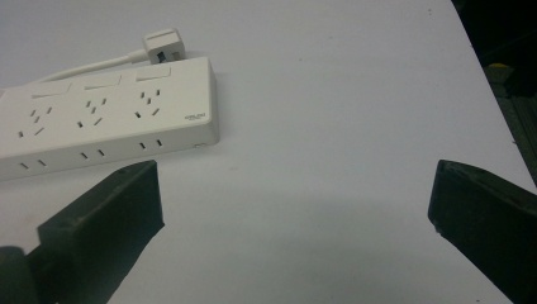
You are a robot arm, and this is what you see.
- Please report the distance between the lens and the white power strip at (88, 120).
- 210 millimetres.
